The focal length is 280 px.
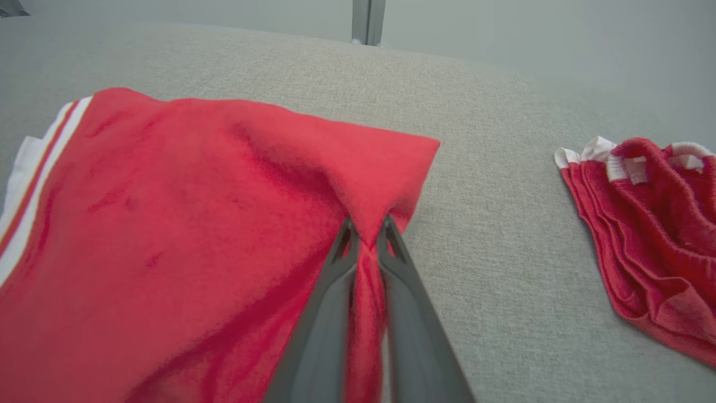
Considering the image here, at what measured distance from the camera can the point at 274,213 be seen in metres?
0.134

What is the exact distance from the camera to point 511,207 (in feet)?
0.642

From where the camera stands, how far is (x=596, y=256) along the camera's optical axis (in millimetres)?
177

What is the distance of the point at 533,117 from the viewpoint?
0.273m

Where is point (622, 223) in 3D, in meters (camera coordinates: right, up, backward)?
(0.178, -0.015, -0.179)

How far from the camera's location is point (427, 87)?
0.949 feet

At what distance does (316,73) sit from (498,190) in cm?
21.0

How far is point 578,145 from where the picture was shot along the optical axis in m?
0.251

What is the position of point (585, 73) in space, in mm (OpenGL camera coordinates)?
(538, 298, -629)

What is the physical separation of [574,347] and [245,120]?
218 mm

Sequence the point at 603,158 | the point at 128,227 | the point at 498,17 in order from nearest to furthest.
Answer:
the point at 128,227 → the point at 603,158 → the point at 498,17

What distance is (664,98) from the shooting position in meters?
0.622

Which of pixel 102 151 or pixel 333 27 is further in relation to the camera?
pixel 333 27

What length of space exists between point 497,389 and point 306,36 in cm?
77.2

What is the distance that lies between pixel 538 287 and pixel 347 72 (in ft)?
0.851

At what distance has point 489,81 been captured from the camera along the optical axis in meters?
0.317

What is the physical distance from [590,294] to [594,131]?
19.5 centimetres

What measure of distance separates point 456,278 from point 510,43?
67.2 cm

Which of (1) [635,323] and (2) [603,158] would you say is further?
(2) [603,158]

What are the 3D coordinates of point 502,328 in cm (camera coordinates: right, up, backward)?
(8.0, -7.0, -14.9)

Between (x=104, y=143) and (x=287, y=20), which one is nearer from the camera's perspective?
(x=104, y=143)

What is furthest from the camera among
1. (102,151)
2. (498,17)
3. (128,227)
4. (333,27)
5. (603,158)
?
(333,27)

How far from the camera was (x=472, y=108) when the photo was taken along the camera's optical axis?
271 millimetres
